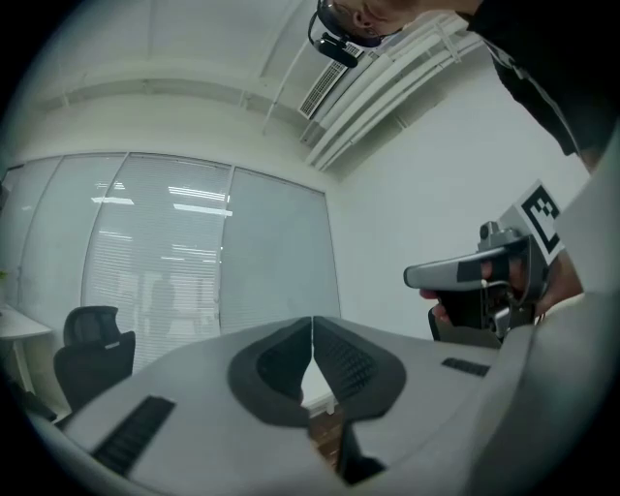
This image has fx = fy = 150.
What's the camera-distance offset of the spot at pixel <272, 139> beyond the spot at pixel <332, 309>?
0.241 m
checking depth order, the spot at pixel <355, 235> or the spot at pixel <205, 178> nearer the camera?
the spot at pixel <205, 178>
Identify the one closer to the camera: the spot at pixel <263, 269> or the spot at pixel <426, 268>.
the spot at pixel <426, 268>
